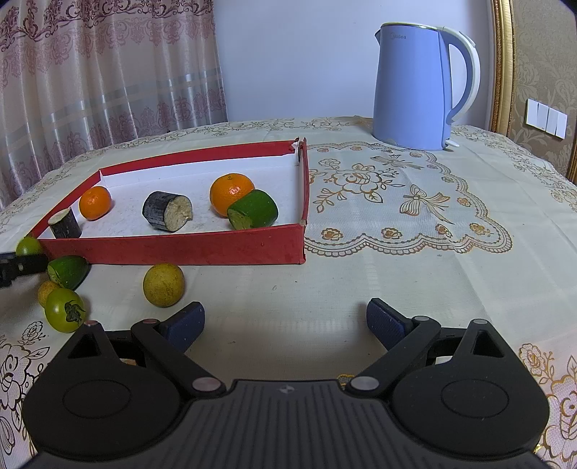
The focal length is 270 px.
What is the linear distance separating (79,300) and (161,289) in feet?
0.23

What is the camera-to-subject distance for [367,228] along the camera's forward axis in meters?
0.22

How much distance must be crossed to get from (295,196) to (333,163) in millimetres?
111

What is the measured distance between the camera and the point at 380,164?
338 mm

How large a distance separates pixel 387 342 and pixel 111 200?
33.1 cm

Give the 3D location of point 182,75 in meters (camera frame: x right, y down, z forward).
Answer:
(-0.480, -0.758, 1.010)

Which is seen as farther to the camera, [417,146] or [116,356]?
[417,146]

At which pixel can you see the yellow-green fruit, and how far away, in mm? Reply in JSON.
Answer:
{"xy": [164, 284], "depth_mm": 156}

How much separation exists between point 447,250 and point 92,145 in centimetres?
106.9

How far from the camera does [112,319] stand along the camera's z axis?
0.15 m

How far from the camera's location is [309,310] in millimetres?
160

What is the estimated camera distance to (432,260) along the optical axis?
0.18 metres

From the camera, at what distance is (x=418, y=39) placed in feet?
0.98

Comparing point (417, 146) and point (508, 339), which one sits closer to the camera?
point (508, 339)

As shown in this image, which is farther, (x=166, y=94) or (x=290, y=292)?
(x=166, y=94)

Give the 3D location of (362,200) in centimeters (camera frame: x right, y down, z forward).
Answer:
(7.7, -4.0, 26.2)

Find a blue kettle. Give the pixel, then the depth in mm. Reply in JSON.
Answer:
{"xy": [418, 86], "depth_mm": 346}

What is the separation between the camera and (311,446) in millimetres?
38

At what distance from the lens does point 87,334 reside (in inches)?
2.70
